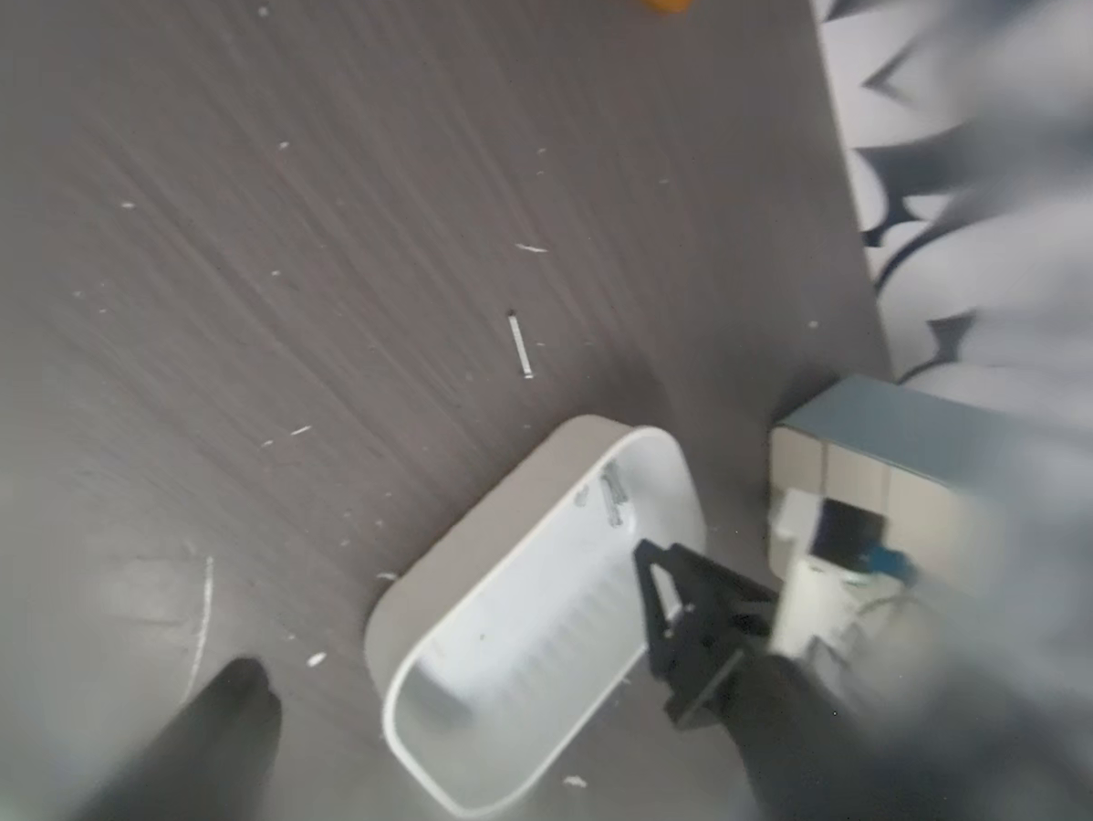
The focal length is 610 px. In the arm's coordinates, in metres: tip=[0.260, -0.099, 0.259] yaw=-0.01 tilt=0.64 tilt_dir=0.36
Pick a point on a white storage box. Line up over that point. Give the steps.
White storage box: pixel (507, 632)
Where the gripper would land: (190, 358)
Offset right in the image ≈ 0.187 m
Offset up in the image ≈ -0.221 m
Image right, in the arm's axes = (cos(yaw), sin(yaw)) = (cos(-0.01), sin(-0.01)) = (1.000, -0.010)
Image up, in the arm's axes = (-sin(yaw), cos(yaw)) = (0.010, 1.000)
Move = offset right × image right + offset up × image up = 0.187 × (1.000, -0.010) + (-0.221) × (0.010, 1.000) = (0.185, -0.223) m
Goal = tip + move = (0.260, -0.099) + (0.185, -0.223) = (0.445, -0.322) m
Distance to move = √(0.185² + (-0.223)²) = 0.290 m
Lined up before the move (within 0.02 m)? 0.290 ≥ 0.02, so no
